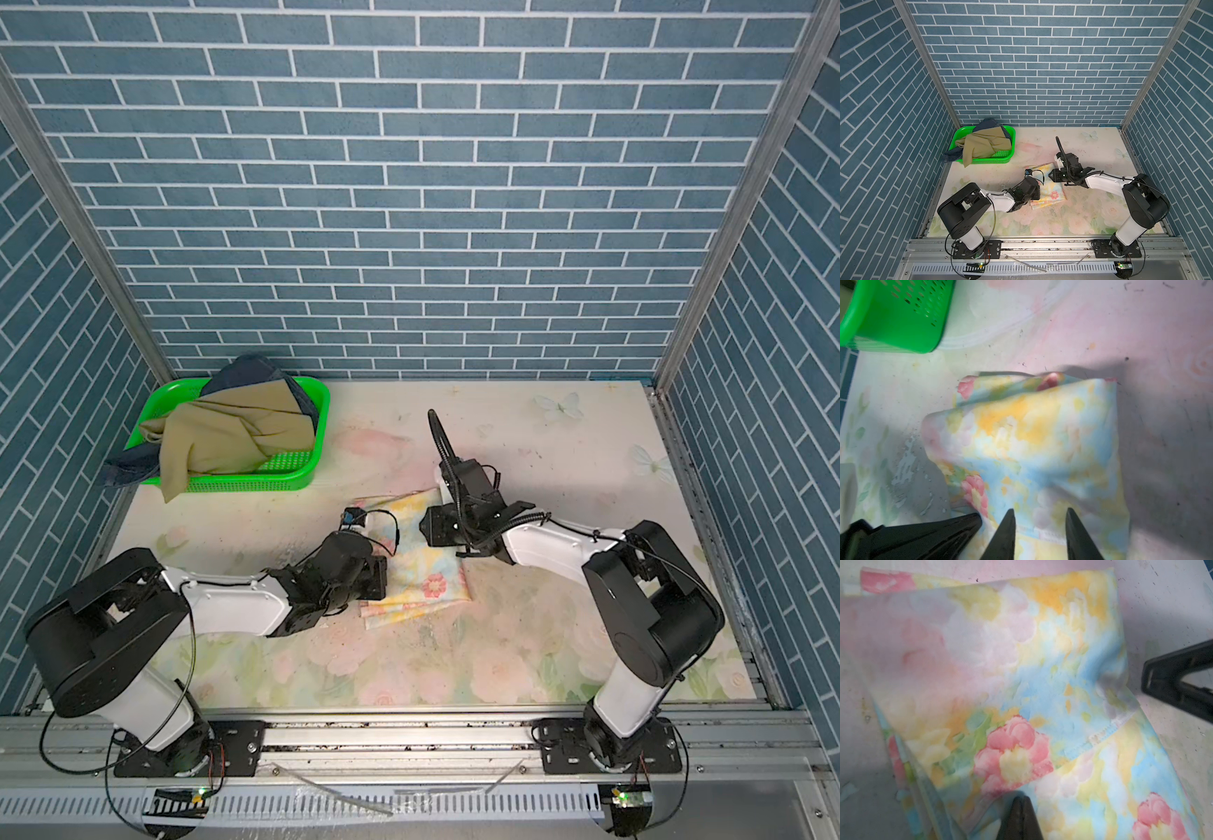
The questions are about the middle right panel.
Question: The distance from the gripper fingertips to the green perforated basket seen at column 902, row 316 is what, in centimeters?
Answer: 26.3 cm from the fingertips.

